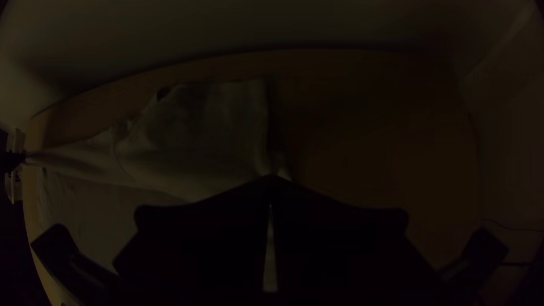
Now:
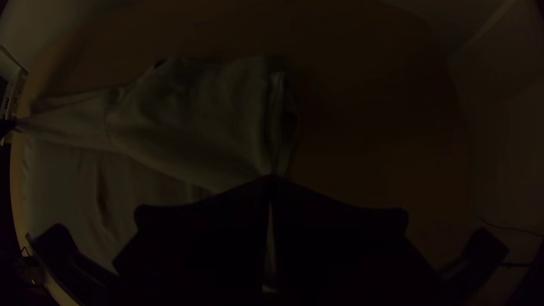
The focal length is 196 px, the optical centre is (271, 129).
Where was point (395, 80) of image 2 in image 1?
[418, 180]
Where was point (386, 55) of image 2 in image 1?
[411, 147]
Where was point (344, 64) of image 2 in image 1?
[364, 182]
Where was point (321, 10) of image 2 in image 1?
[333, 95]
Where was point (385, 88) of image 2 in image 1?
[406, 197]
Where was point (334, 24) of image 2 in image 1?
[351, 118]
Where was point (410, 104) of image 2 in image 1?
[430, 202]
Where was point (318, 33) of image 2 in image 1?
[333, 141]
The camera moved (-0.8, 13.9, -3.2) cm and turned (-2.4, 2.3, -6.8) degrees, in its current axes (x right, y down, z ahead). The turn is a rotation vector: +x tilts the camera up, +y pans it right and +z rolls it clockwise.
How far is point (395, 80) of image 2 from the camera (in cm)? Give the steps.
Same point in image 1: (418, 180)
Lens distortion: too large to triangulate
Estimated depth ≈ 21.8 cm
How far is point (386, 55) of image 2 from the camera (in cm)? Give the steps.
Same point in image 1: (411, 147)
Lens distortion: too large to triangulate
Estimated depth ≈ 22.9 cm
